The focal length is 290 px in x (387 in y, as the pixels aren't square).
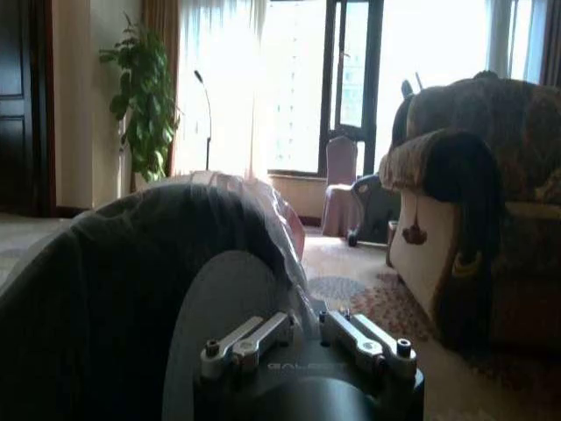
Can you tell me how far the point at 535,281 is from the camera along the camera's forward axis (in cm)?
105.3

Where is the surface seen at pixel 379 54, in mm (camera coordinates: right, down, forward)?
(1257, -1567, 3649)

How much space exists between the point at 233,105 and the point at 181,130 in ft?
2.556

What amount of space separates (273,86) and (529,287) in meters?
3.379

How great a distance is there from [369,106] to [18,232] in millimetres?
3751

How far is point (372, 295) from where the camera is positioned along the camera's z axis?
5.299 ft

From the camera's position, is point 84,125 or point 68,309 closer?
point 68,309

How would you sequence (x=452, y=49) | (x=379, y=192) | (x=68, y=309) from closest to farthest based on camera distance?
(x=68, y=309), (x=379, y=192), (x=452, y=49)

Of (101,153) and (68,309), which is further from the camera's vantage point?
(101,153)

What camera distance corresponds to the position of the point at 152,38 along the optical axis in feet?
10.324

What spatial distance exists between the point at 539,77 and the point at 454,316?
323.9cm

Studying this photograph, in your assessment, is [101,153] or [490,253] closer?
[490,253]

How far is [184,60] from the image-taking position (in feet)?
12.696

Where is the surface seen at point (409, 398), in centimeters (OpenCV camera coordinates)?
(5.7, 6.1, 12.7)

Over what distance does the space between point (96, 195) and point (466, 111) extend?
3479 mm

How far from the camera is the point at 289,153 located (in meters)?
3.932

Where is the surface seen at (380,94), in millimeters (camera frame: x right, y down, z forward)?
(1279, -1196, 3684)

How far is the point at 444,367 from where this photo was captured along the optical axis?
101.4 cm

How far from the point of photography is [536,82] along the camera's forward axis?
312.4cm

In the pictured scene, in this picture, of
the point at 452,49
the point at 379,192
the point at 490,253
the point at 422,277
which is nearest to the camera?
the point at 490,253

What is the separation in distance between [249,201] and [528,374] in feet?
4.208

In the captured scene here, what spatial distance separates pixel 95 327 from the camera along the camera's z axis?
0.598 feet

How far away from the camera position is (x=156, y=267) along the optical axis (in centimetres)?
20.1
